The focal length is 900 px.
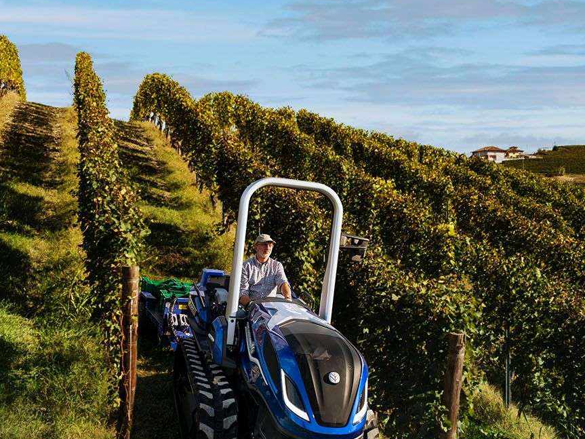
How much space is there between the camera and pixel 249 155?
20.8 metres

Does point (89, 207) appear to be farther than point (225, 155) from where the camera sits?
No

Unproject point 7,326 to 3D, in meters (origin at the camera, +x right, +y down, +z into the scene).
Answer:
(-3.74, 1.40, 12.94)

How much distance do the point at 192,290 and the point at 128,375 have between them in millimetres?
3940

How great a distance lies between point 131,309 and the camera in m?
8.61

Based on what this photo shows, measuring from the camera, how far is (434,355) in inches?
392

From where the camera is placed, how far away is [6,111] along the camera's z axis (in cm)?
4415

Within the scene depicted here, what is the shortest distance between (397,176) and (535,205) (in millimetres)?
4206

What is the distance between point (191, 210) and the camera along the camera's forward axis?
24107 millimetres

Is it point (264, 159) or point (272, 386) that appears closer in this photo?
point (272, 386)

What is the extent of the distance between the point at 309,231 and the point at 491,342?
348 centimetres

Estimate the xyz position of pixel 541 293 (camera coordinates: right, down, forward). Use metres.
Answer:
(3.89, 1.17, 13.79)

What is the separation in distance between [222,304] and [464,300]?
2.71 metres

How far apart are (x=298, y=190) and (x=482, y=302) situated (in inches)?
153

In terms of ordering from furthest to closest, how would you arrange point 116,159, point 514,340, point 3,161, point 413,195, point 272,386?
point 3,161 → point 413,195 → point 116,159 → point 514,340 → point 272,386

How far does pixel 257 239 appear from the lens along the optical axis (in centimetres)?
982

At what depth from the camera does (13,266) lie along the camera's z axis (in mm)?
16186

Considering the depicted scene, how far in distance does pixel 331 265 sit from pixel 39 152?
23645 mm

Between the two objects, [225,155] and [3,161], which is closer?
[225,155]

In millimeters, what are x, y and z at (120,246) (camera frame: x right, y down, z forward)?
(-2182, 334, 12284)

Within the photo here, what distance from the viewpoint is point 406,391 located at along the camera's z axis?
10092 mm

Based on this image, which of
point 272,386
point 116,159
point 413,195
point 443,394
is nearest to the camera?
point 272,386

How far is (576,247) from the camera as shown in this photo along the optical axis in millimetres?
19058
